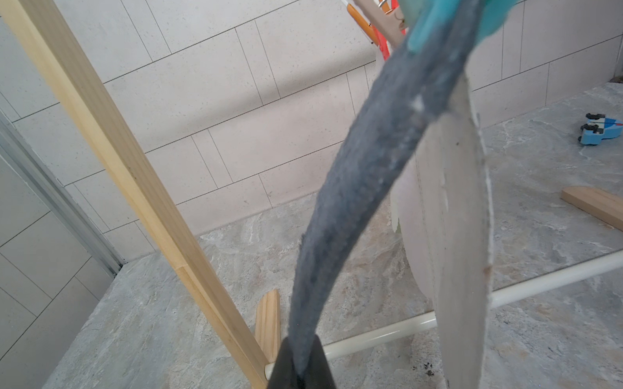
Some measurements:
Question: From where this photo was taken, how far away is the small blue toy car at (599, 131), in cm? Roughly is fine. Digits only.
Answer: 41

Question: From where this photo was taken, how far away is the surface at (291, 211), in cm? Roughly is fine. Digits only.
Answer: 53

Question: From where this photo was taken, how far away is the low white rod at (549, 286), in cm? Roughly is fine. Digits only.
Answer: 27

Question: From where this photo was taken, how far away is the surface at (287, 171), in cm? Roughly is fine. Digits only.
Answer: 58

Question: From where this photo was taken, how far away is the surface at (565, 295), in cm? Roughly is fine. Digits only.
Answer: 26

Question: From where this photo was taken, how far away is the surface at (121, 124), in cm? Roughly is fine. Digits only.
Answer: 17

